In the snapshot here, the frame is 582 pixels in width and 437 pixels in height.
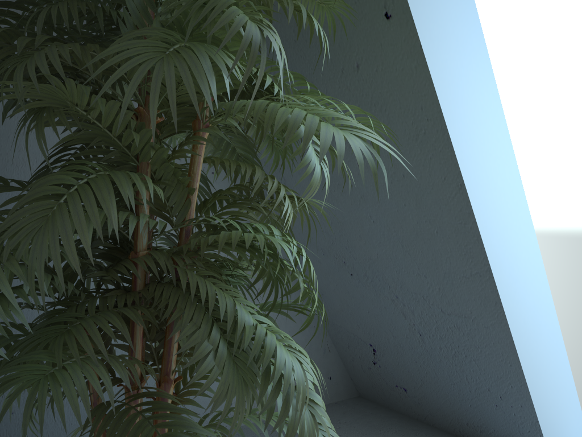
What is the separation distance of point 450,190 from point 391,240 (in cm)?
40

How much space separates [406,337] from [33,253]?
6.28ft

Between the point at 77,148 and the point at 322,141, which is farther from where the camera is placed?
the point at 77,148

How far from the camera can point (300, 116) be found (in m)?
0.68

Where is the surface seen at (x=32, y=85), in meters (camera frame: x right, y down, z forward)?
(-0.34, -0.17, 0.66)

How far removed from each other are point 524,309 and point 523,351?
6.2 inches

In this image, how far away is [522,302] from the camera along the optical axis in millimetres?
1871

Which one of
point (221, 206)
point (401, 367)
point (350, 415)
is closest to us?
point (221, 206)

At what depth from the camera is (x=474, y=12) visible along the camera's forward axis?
5.18ft

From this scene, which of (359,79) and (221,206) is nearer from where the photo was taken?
(221,206)

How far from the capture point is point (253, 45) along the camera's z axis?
0.57 metres

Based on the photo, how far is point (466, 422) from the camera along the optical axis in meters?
2.37

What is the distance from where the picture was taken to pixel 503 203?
175cm

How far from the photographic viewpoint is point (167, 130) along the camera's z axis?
1.03 meters

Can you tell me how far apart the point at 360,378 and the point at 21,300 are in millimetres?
1817

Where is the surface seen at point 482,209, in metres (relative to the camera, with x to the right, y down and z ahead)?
(0.63, -0.03, 1.66)

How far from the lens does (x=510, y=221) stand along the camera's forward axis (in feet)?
5.85

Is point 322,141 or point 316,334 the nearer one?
point 322,141

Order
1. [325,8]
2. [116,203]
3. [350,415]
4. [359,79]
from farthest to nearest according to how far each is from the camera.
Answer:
[350,415], [359,79], [325,8], [116,203]

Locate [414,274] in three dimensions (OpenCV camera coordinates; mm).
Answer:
(490, 223, 2005)

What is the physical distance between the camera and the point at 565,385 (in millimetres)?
2162

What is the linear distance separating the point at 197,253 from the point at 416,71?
2.93ft

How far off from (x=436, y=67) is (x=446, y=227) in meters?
0.56
